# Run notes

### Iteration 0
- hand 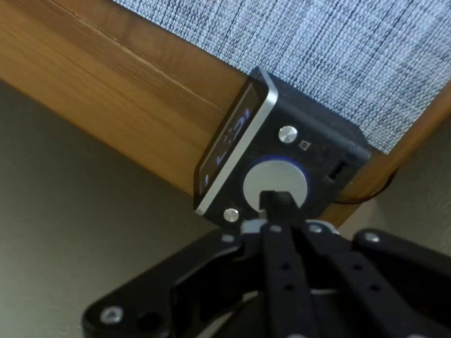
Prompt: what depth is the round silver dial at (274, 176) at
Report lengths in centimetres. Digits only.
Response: 20.1

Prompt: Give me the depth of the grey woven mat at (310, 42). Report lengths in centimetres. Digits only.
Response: 23.4

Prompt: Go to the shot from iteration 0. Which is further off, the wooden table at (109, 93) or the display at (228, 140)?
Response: wooden table


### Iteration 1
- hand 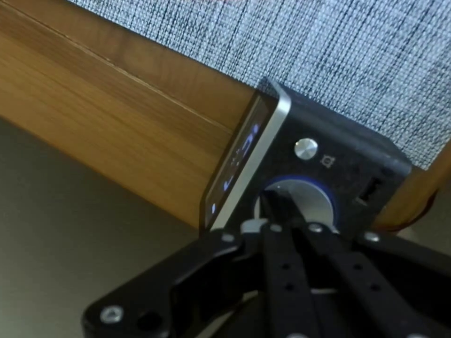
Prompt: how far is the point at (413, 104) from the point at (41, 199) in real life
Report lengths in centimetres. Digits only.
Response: 29.3

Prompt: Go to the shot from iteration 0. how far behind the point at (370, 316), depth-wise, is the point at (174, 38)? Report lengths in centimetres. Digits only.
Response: 16.9

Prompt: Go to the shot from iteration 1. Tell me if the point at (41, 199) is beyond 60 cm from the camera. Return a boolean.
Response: False


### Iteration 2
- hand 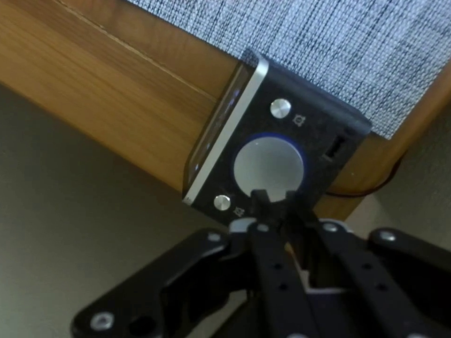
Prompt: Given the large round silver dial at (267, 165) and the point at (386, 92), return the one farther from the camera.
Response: point at (386, 92)

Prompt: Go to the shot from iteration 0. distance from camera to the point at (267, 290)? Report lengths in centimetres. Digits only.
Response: 8.9

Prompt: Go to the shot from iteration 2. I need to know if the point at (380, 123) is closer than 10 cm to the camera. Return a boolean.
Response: False

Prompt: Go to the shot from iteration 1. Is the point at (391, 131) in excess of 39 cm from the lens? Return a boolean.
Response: False

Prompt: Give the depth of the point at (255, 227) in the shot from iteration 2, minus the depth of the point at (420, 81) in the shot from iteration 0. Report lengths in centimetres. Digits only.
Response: -10.3

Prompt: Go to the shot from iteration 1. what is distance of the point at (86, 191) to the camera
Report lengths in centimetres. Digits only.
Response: 28.8

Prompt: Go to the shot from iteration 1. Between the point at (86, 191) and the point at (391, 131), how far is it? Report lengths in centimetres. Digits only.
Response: 23.4

